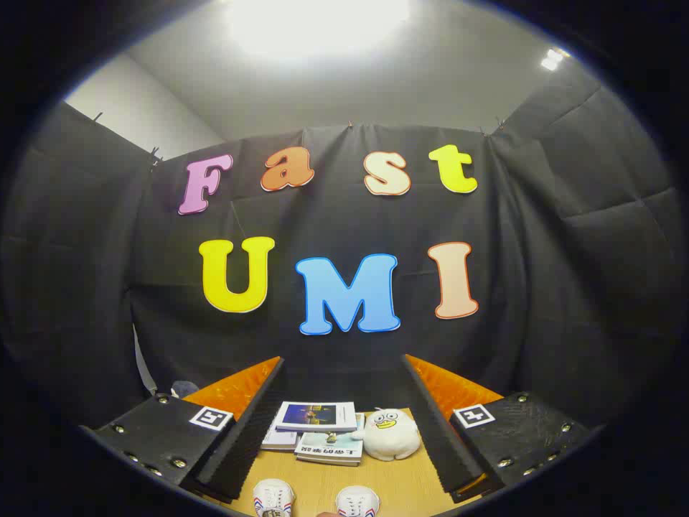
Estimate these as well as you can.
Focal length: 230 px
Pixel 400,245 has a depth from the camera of 776 mm.
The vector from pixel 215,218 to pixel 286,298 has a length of 506 mm.
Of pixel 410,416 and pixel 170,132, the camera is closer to pixel 410,416.
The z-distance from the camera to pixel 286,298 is 818 mm.
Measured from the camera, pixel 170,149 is 1481 mm away.
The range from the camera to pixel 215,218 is 892 mm.
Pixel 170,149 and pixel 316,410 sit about 2440 mm from each other.
